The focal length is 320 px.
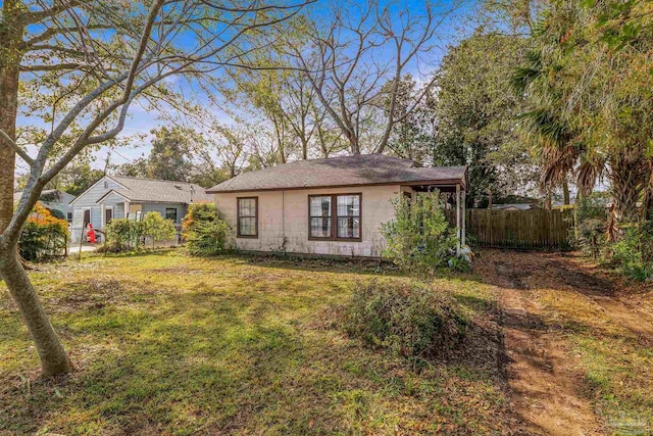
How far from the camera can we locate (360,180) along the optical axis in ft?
32.6

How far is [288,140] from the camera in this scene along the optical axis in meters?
23.9

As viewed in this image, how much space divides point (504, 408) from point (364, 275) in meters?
5.64

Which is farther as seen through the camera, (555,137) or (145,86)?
(555,137)

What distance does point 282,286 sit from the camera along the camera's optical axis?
24.1 feet

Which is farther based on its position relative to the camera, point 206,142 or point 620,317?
point 206,142

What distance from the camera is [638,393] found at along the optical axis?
3006mm

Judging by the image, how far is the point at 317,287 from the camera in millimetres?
7164

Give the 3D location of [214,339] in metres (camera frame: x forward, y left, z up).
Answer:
(4.27, 1.48, -1.61)

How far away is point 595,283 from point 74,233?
25.7m

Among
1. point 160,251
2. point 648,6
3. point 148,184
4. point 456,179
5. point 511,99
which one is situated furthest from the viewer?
point 148,184

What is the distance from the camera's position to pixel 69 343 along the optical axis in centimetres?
407

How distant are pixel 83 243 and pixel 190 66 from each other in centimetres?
1638

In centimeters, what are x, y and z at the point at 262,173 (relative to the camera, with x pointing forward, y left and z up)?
(1332, 265, 186)

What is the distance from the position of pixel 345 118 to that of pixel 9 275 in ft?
58.3

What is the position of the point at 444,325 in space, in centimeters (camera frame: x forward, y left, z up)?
(397, -146, -133)

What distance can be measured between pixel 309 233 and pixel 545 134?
731 cm

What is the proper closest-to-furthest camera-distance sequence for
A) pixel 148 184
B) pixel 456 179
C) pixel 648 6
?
1. pixel 648 6
2. pixel 456 179
3. pixel 148 184

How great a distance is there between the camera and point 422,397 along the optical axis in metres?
2.94

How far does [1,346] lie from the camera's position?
3982 mm

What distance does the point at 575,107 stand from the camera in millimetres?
6312

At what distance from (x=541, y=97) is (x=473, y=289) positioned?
15.4ft

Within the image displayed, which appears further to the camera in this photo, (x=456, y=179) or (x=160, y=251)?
(x=160, y=251)
